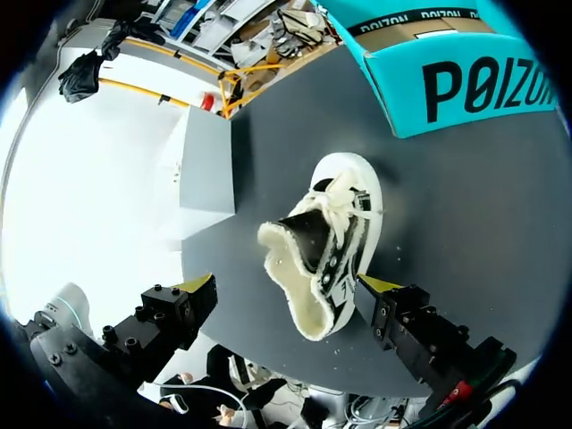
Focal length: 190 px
What's the z-distance of the white box at 207,160 from the camera? [millimetres] 409 millimeters
Give the 3D distance separating the sneaker at 326,238 and the surface at 251,341. [millimetres] 359 millimeters
ok so the sneaker at 326,238 and the surface at 251,341, which one is further away from the camera in this shot the surface at 251,341
Estimate the camera's range to the surface at 281,248. [millimetres] 204 millimeters
In terms of depth, which comes first from the camera: the surface at 288,136 or the surface at 184,261? the surface at 288,136
